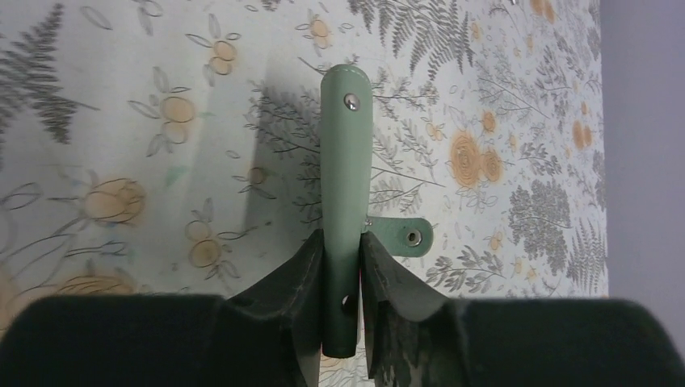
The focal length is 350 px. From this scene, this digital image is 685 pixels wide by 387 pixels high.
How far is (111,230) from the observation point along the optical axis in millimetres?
126

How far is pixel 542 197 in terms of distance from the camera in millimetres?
368

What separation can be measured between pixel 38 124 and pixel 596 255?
1.885ft

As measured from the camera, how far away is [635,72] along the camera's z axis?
55.7cm

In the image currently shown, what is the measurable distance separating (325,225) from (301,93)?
88 mm

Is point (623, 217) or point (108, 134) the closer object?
point (108, 134)

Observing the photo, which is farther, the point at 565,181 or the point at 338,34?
the point at 565,181

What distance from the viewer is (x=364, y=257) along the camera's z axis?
4.36 inches

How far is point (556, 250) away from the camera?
0.382 meters

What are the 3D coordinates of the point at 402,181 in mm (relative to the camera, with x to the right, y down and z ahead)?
(37, -11, 229)

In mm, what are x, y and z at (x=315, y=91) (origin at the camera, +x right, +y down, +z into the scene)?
(-17, -58, 190)

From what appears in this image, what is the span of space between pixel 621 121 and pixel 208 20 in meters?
0.646

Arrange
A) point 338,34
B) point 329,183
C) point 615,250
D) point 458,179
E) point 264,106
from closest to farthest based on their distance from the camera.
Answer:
1. point 329,183
2. point 264,106
3. point 338,34
4. point 458,179
5. point 615,250

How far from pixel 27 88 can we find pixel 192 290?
3.55 inches

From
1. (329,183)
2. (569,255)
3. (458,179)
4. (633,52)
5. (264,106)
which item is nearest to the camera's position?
(329,183)

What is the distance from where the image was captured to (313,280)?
9.0 cm

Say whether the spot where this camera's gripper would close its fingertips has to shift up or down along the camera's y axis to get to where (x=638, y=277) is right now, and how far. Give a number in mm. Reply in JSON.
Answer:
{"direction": "down", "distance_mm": 100}

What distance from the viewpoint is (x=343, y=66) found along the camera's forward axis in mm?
129

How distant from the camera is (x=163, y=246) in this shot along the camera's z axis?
13.7cm

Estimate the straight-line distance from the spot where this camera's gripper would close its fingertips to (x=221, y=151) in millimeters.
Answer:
67

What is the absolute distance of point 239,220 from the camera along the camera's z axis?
0.157 metres

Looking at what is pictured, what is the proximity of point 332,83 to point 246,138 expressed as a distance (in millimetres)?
56

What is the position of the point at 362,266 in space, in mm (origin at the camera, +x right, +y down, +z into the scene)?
(6, 23, 118)

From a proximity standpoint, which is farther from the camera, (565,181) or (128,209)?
(565,181)

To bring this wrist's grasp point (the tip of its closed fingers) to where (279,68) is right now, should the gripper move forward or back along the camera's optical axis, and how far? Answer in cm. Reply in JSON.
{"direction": "forward", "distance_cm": 2.7}

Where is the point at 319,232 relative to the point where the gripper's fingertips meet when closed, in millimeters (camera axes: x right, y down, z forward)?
(-10, -4, -11)

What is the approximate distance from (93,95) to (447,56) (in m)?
0.240
